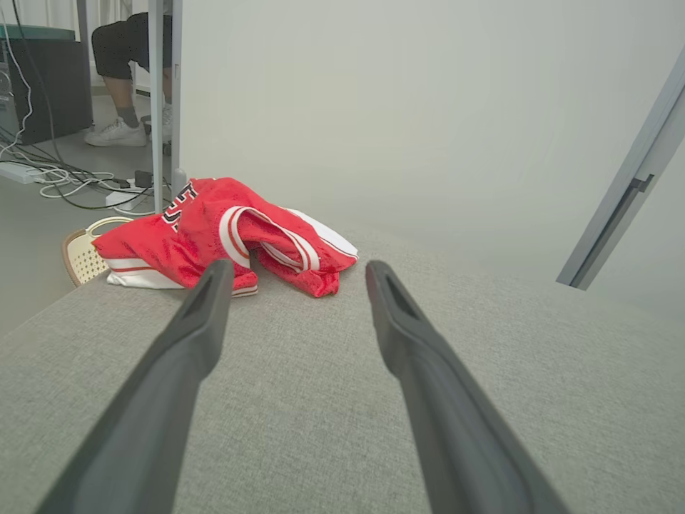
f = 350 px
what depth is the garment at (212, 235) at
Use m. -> Roughly 0.287m
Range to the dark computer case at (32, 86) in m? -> Roughly 1.436m
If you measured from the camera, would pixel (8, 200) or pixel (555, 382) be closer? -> Pixel (555, 382)
